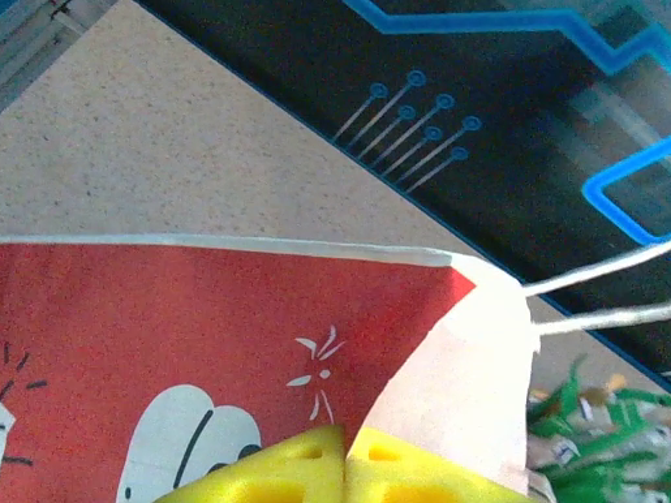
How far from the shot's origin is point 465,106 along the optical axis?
1.648 ft

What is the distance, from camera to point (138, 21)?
51.0cm

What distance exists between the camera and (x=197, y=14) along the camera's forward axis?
0.52m

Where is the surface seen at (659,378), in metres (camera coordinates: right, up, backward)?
(0.492, -0.193, -0.754)

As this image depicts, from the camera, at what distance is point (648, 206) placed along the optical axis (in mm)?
521

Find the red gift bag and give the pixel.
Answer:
[116,345]

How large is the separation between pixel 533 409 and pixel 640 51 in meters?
0.30

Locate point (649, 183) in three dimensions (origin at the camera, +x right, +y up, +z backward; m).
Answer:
(0.311, 0.068, -0.499)

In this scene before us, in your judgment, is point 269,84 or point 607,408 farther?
point 269,84

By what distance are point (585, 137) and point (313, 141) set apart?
0.28 meters

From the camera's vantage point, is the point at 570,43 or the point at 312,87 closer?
the point at 570,43

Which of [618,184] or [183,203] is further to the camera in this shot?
[618,184]

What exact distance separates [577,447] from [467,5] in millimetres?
349

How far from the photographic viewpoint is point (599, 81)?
0.44 metres

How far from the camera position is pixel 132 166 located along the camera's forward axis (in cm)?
45.7

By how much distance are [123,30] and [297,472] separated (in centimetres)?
53.3

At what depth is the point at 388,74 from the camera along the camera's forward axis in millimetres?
503

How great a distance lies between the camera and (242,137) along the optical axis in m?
0.53
